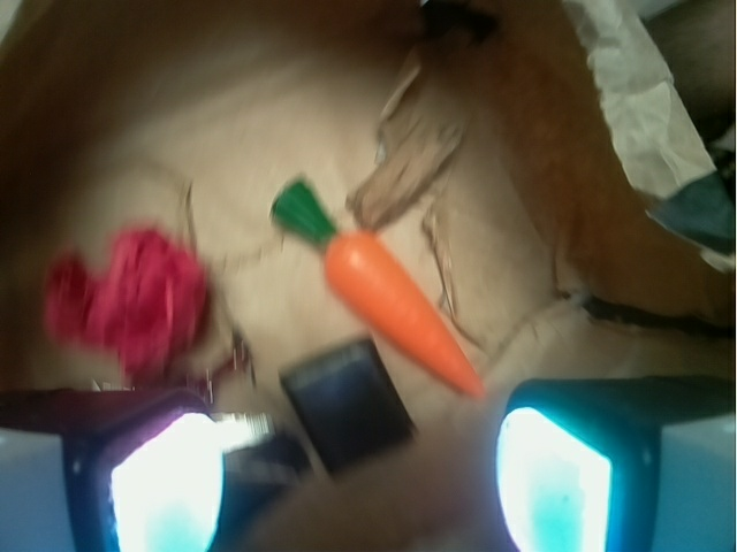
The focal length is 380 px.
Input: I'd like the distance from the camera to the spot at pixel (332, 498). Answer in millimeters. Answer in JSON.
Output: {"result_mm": 174}
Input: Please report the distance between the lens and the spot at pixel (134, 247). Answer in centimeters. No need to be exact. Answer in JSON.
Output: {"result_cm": 14}
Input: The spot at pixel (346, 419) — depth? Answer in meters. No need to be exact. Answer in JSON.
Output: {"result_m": 0.16}
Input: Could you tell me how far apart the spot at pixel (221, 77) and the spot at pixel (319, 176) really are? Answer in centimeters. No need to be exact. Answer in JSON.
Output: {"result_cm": 7}
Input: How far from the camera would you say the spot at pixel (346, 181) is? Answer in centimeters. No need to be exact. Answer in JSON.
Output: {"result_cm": 19}
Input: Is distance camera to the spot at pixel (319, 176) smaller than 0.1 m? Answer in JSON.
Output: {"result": false}
